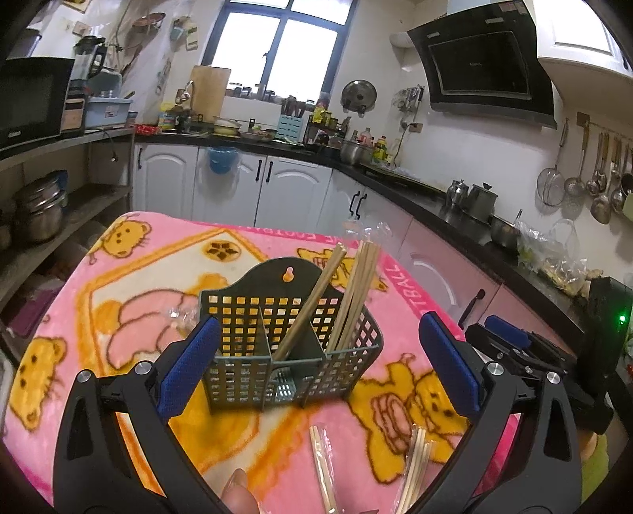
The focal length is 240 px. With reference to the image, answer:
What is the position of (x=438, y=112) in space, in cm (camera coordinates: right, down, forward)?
(82.2, -93.5, 128.8)

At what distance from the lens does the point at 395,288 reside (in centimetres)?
56.5

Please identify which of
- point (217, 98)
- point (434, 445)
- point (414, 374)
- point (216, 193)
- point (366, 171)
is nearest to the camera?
point (434, 445)

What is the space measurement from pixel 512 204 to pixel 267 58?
6.524 feet

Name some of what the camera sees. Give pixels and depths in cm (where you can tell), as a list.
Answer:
- dark green perforated utensil holder (292, 348)
- pink bear-print blanket (131, 276): 34.6 cm

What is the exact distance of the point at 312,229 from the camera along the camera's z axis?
1.604 meters

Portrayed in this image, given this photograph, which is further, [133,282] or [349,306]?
[133,282]

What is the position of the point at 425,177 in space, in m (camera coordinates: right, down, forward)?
(0.702, -0.480, 1.414)

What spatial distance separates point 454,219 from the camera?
0.677 m

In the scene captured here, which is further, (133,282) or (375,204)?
(375,204)

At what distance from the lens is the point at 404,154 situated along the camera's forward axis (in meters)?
1.621

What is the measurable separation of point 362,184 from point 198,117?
134.2 cm

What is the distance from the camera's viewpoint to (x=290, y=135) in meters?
1.748

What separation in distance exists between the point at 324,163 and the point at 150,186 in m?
1.081

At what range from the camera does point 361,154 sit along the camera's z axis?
1.437 meters

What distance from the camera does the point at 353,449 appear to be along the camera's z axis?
0.206m

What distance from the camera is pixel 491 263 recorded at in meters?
0.437

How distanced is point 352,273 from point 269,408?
186 mm
